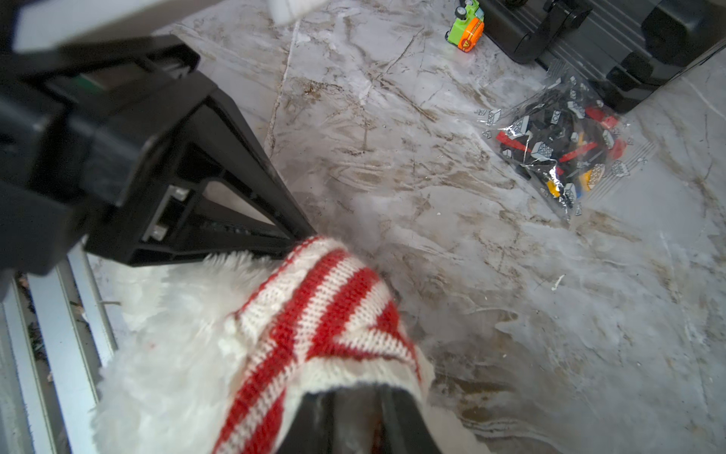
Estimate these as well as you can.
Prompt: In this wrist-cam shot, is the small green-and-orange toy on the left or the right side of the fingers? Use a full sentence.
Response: With the gripper as reference, the small green-and-orange toy sits to the right.

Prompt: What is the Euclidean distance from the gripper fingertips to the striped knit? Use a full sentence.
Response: The straight-line distance between the gripper tips and the striped knit is 24 millimetres.

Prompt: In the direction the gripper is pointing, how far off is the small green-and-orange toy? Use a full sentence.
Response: Measured along the approach axis, the fingertips are short of the small green-and-orange toy by 287 millimetres.

